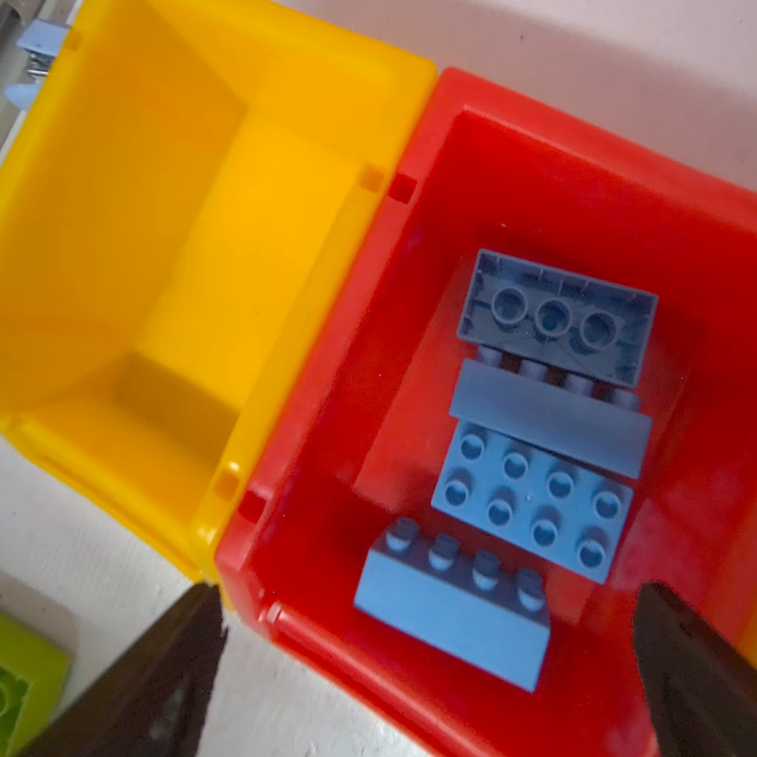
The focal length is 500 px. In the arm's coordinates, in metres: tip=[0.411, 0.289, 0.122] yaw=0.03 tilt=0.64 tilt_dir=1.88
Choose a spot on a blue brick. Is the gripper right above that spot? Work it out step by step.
Blue brick: pixel (539, 501)
Where the gripper would land: (464, 516)
Offset right in the image ~ 0.026 m
Offset up in the image ~ 0.005 m
Image right, in the arm's axes = (cos(yaw), sin(yaw)) = (cos(0.03), sin(0.03)) = (1.000, 0.030)
Image up, in the arm's axes = (-sin(yaw), cos(yaw)) = (-0.030, 1.000)
Move = offset right * image right + offset up * image up = 0.026 * (1.000, 0.030) + 0.005 * (-0.030, 1.000) = (0.026, 0.006) m
Goal = tip + move = (0.411, 0.289) + (0.026, 0.006) = (0.437, 0.295) m
Length of the move = sqrt(0.026**2 + 0.006**2) = 0.027 m
Lined up (within 0.02 m)? 0.027 >= 0.02, so no
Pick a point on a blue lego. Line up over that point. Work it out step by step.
Blue lego: pixel (446, 596)
Where the gripper would land: (464, 516)
Offset right in the image ~ -0.005 m
Offset up in the image ~ -0.022 m
Image right, in the arm's axes = (cos(yaw), sin(yaw)) = (cos(0.03), sin(0.03)) = (1.000, 0.030)
Image up, in the arm's axes = (-sin(yaw), cos(yaw)) = (-0.030, 1.000)
Move = offset right * image right + offset up * image up = -0.005 * (1.000, 0.030) + (-0.022) * (-0.030, 1.000) = (-0.004, -0.022) m
Goal = tip + move = (0.411, 0.289) + (-0.004, -0.022) = (0.407, 0.267) m
Length of the move = sqrt((-0.004)**2 + (-0.022)**2) = 0.022 m
Lined up already (within 0.02 m)? 0.022 >= 0.02, so no
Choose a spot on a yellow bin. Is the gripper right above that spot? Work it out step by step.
Yellow bin: pixel (195, 175)
Where the gripper would land: (464, 516)
Offset right in the image ~ -0.120 m
Offset up in the image ~ 0.132 m
Image right, in the arm's axes = (cos(yaw), sin(yaw)) = (cos(0.03), sin(0.03)) = (1.000, 0.030)
Image up, in the arm's axes = (-sin(yaw), cos(yaw)) = (-0.030, 1.000)
Move = offset right * image right + offset up * image up = -0.120 * (1.000, 0.030) + 0.132 * (-0.030, 1.000) = (-0.124, 0.128) m
Goal = tip + move = (0.411, 0.289) + (-0.124, 0.128) = (0.287, 0.417) m
Length of the move = sqrt((-0.124)**2 + 0.128**2) = 0.178 m
Lined up (within 0.02 m)? 0.178 >= 0.02, so no
